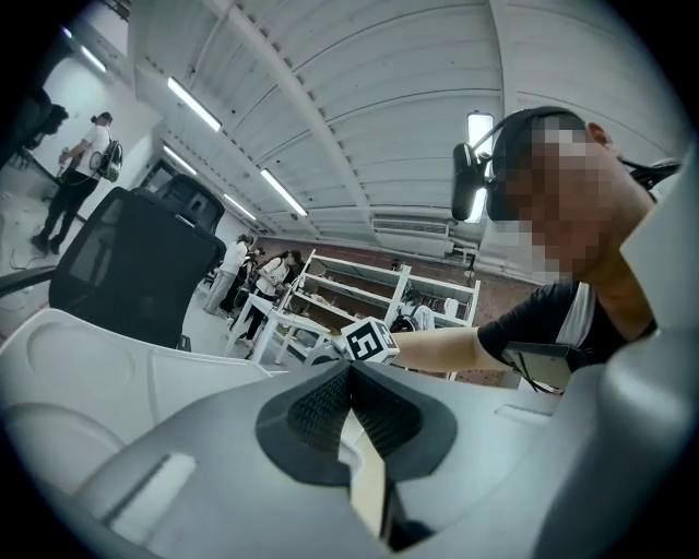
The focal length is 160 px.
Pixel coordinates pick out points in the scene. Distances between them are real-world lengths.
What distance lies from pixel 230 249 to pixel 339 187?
220.9 cm

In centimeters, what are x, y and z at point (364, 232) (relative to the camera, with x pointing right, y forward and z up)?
(35.0, 368.6, 110.2)

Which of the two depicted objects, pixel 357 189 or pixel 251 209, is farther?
pixel 251 209

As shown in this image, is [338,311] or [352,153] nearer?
[352,153]

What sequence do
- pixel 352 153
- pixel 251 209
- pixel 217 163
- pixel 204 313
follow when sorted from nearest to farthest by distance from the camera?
pixel 352 153, pixel 204 313, pixel 217 163, pixel 251 209

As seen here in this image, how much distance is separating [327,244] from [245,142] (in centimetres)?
294.1

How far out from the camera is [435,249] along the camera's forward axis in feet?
8.462

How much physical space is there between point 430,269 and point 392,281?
31.47 inches

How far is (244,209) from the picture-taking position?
4.113 meters

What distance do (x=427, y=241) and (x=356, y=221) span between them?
157.5 centimetres

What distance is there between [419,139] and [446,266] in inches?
83.29

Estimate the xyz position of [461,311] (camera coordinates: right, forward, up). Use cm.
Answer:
(176.4, 227.3, -50.1)

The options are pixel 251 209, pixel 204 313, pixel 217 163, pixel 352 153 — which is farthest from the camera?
pixel 251 209

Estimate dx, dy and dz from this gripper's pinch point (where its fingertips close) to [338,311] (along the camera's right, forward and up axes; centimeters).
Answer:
(-18.1, 245.8, -45.1)

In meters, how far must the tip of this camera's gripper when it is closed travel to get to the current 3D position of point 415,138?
2.157

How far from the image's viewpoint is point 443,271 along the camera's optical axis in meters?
2.716

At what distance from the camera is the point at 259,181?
3063mm

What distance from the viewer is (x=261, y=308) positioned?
138.6 centimetres

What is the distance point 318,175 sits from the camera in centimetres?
254.7

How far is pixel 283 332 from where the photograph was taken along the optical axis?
120.96 inches

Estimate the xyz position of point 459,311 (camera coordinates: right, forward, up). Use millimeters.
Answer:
(1733, 2289, -502)

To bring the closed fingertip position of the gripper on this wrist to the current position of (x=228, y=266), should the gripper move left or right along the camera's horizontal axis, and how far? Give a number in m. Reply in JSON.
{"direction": "left", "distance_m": 2.085}

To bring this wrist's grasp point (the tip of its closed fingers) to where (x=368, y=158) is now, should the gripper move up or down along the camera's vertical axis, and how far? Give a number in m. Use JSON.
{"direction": "up", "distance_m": 1.668}

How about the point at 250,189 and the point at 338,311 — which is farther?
the point at 250,189

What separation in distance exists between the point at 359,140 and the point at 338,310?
2418 mm

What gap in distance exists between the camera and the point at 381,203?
2.621 meters

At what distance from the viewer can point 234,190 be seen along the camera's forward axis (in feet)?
13.015
